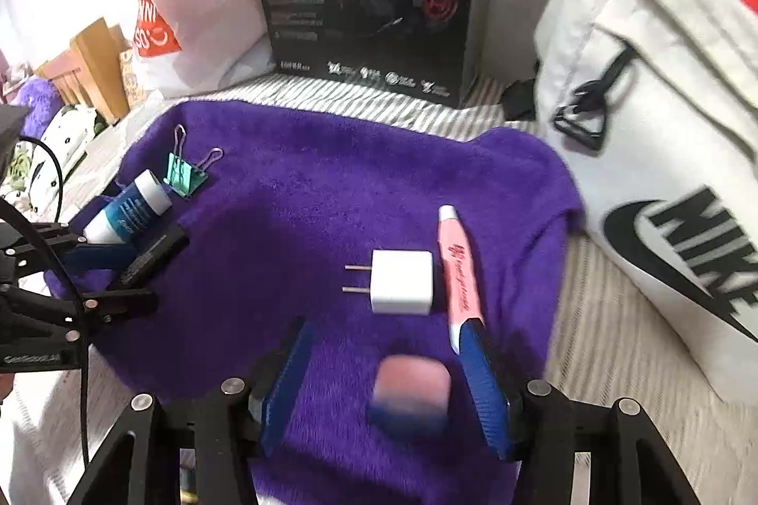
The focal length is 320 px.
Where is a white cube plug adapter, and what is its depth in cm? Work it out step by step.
Location: (402, 282)
Edge pixels: (387, 314), (388, 249)
Apparent span = √((388 − 387)² + (314 − 249)²) = 65 px
Physical span ≈ 3.2 cm
Depth = focal length × physical span / apparent span = 320 × 3.2 / 65 = 15.8 cm
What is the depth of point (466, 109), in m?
0.274
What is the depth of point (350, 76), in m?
0.289
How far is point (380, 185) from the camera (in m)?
0.211
